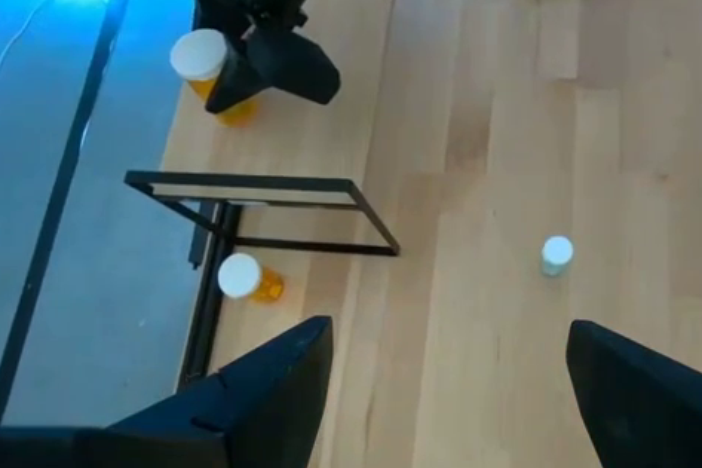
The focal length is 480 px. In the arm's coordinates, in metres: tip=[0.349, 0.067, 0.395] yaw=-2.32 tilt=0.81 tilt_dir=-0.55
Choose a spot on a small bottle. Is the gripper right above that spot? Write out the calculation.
Small bottle: pixel (251, 281)
Where the gripper would land: (504, 450)
Gap right in the image ≈ -0.233 m
Gap up in the image ≈ 0.155 m
Image right, in the arm's axes = (cos(yaw), sin(yaw)) = (cos(-2.32), sin(-2.32)) = (-0.681, -0.732)
Image up, in the arm's axes = (-sin(yaw), cos(yaw)) = (0.732, -0.681)
Move = gap right × image right + gap up × image up = -0.233 × (-0.681, -0.732) + 0.155 × (0.732, -0.681) = (0.272, 0.065) m
Target = tip + move = (0.349, 0.067) + (0.272, 0.065) = (0.621, 0.132) m
Length of the move = √(0.272² + 0.065²) = 0.280 m
Lined up (within 0.02 m)? 0.280 ≥ 0.02, so no
